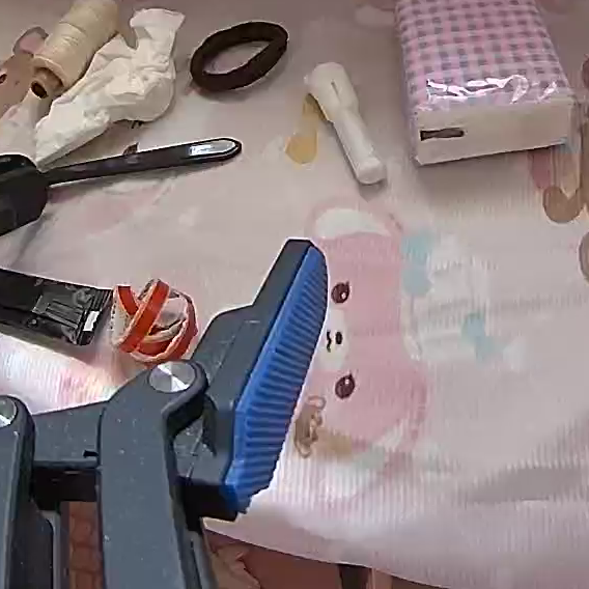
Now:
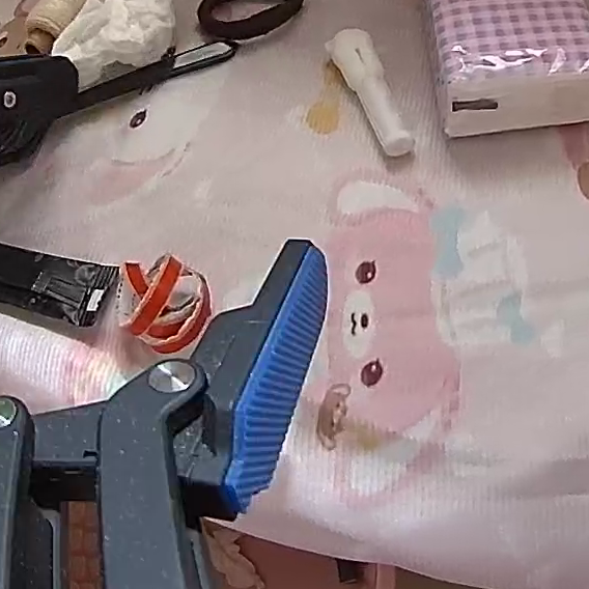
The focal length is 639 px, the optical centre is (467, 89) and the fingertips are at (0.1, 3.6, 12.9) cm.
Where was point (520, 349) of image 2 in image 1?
[483, 363]
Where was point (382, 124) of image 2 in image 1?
[355, 153]
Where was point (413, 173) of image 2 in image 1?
[385, 199]
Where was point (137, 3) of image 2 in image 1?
[138, 60]
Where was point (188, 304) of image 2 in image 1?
[175, 323]
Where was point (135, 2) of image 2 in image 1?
[136, 60]
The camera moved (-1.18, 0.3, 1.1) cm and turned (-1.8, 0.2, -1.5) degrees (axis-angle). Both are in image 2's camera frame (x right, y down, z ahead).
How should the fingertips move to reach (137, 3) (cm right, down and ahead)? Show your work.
Same point in image 1: (138, 60)
Lens distortion: too large to triangulate
Estimated depth: about 20.7 cm
Right of the camera: about -11.9 cm
Down from the camera: about -3.1 cm
Offset = (right, down, depth) - fingertips = (-11.9, -3.1, 20.7) - (0.1, 3.6, 12.9) = (-12.0, -6.7, 7.8) cm
If I closed now, would that point be between the fingertips? no
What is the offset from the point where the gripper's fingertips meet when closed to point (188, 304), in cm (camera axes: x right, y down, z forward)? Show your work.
Same point in image 1: (175, 323)
Lens distortion: too large to triangulate
Estimated depth: about 15.0 cm
Right of the camera: about -7.4 cm
Down from the camera: about 5.7 cm
Offset = (right, down, depth) - fingertips = (-7.4, 5.7, 15.0) - (0.1, 3.6, 12.9) = (-7.5, 2.1, 2.1) cm
If I closed now, would that point be between the fingertips? no
